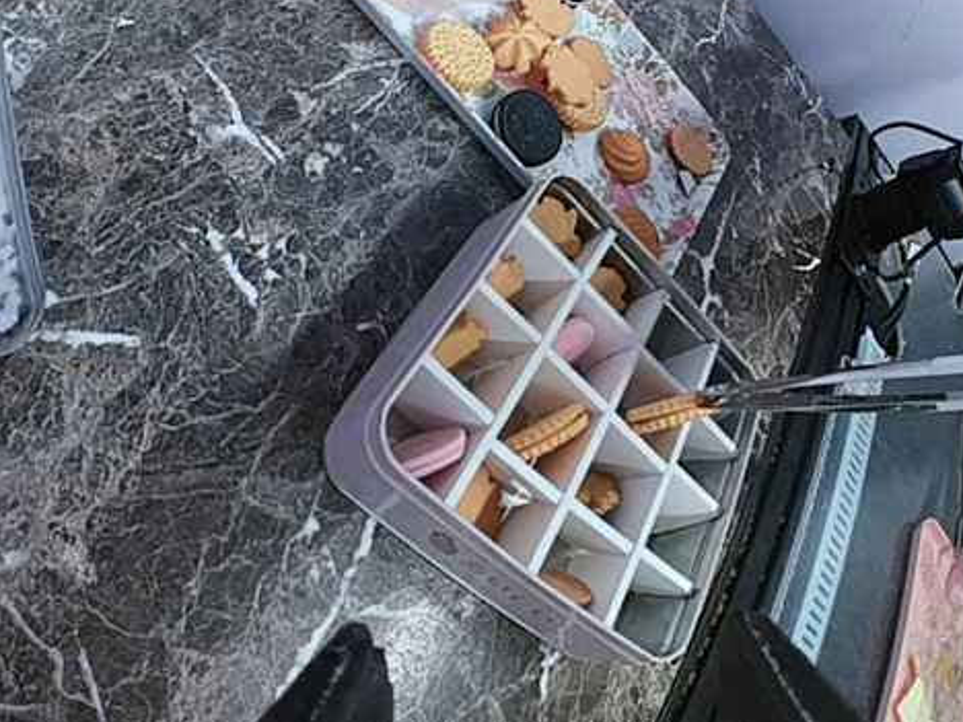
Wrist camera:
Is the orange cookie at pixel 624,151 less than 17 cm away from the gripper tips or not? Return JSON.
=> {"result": false}
